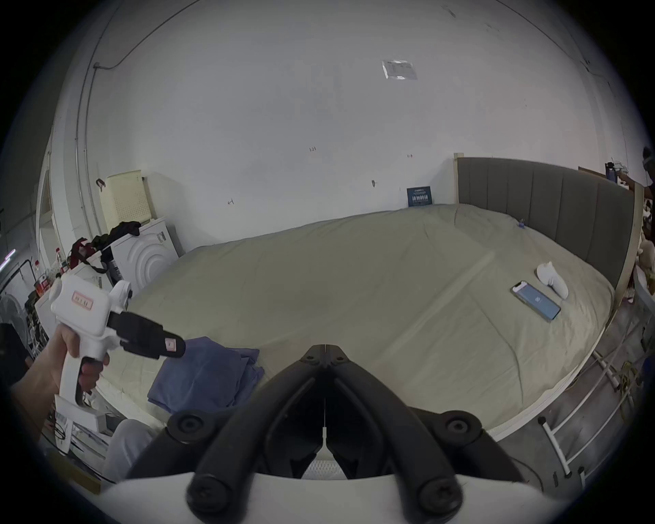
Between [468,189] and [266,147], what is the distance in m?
1.270

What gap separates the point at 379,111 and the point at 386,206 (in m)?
0.634

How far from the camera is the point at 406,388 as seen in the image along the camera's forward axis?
0.234 metres

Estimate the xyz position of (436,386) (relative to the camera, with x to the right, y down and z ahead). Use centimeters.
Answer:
(16.1, 18.4, 22.0)

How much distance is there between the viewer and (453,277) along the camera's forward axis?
0.427 meters

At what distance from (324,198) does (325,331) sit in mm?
983

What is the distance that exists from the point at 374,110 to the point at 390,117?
0.109 meters

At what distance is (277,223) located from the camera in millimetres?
1269

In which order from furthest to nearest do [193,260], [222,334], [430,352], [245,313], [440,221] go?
[193,260] > [440,221] > [245,313] > [222,334] > [430,352]

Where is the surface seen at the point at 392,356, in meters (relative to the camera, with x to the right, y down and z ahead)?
(0.109, 0.158, 0.292)

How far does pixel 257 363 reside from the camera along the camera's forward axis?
32.0 centimetres

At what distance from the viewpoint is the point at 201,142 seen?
1009mm

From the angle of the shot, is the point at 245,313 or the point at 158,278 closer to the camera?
the point at 245,313

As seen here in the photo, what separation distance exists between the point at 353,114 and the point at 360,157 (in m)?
0.289

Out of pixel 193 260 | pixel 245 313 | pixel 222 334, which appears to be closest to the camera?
pixel 222 334

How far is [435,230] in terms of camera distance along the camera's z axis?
695 mm

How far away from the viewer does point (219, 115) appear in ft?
3.055

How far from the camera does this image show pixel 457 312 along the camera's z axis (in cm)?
33.3

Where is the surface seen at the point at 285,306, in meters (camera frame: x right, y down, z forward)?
(-0.107, 0.109, 0.471)

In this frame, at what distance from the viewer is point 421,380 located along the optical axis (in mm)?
238

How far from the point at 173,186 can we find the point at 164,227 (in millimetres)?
335

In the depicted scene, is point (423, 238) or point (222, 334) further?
point (423, 238)

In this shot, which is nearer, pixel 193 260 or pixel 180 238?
pixel 193 260
